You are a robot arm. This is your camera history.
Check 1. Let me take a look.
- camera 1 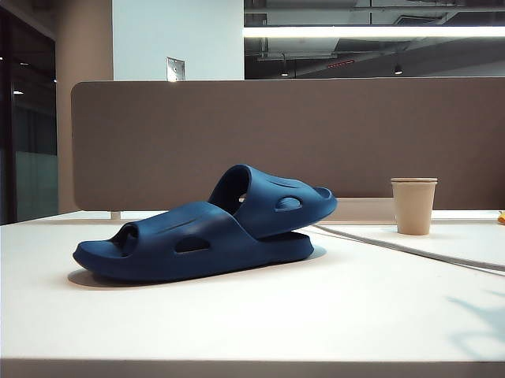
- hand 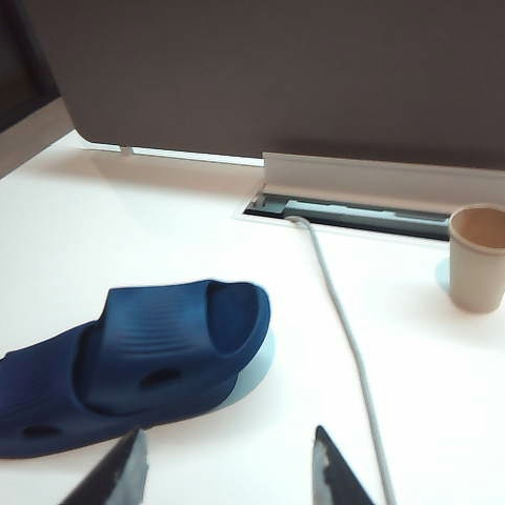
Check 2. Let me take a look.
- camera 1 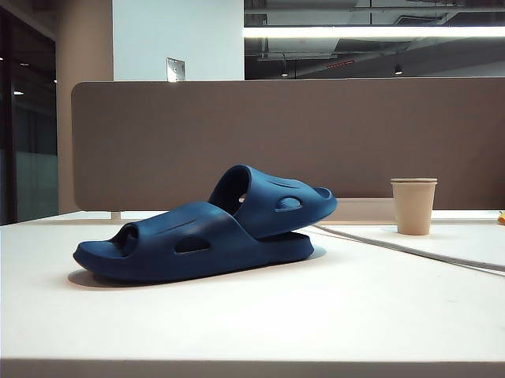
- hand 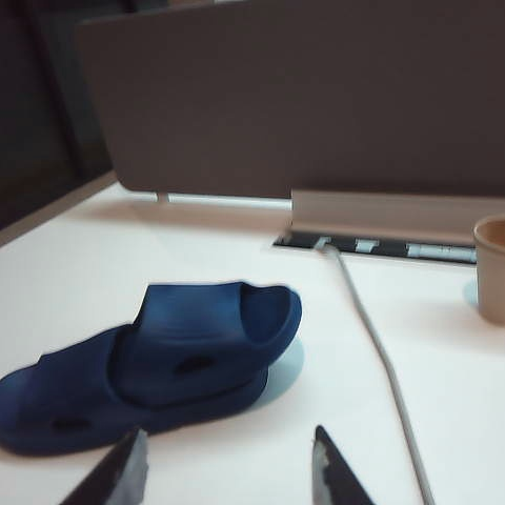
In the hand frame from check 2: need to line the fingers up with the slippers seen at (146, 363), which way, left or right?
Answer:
Left.
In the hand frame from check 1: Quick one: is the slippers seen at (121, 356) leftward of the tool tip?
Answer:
Yes.
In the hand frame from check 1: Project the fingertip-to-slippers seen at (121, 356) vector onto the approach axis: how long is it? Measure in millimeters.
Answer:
Approx. 234 mm.
